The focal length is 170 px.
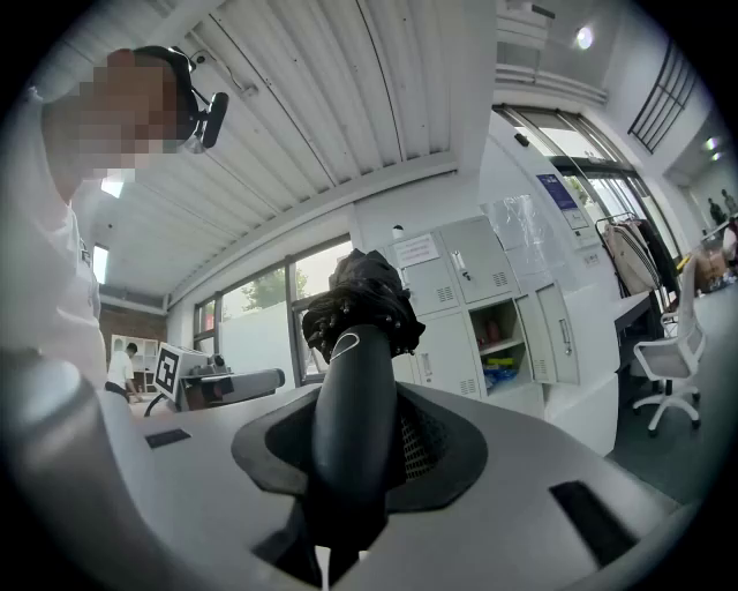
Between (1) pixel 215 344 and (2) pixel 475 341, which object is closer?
(2) pixel 475 341

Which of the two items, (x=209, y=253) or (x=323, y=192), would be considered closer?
(x=323, y=192)

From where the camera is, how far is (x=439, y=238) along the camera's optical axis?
0.888m

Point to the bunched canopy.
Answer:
[363,294]

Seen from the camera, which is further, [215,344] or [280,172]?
[215,344]

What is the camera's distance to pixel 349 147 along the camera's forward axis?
1278 millimetres

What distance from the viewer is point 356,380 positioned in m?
0.083

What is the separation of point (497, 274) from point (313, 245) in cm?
188.9

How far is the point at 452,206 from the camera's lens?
1390 mm

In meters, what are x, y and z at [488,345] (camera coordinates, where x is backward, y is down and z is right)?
(-0.849, 0.284, 0.677)

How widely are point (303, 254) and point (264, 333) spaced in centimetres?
111.9

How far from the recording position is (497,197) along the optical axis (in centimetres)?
128.1

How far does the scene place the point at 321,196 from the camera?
1.674 m

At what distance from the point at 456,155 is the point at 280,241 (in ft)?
6.804

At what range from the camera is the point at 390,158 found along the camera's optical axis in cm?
145.7

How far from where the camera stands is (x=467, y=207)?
4.424 ft

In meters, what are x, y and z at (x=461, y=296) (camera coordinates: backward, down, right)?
(-0.793, 0.004, 0.458)

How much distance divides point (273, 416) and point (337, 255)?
1.969 metres
